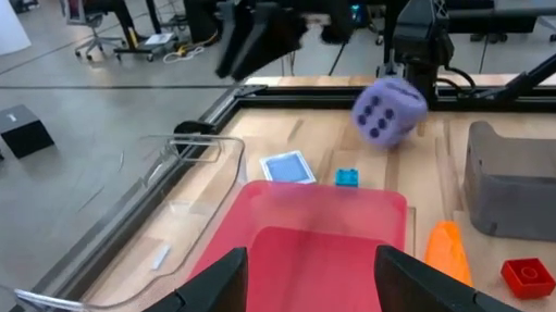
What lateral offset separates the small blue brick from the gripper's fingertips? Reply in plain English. 0.080 m to the right, more or less.
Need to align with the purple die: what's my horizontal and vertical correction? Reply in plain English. The move is 0.146 m to the right and 0.006 m up.
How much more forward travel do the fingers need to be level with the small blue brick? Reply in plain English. 0.376 m or so.
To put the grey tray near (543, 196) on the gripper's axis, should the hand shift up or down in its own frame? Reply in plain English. To aim directly at the grey tray near (543, 196), the end effector must shift, in its own frame, down.
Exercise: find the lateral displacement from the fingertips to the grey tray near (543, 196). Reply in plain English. 0.250 m to the right, more or less.
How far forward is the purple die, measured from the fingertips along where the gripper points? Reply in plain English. 0.424 m more.
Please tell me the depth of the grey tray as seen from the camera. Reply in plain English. The grey tray sits about 0.348 m away.
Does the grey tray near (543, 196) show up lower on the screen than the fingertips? No.
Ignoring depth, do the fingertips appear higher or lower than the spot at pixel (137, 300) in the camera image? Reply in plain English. The fingertips are higher in the camera image.
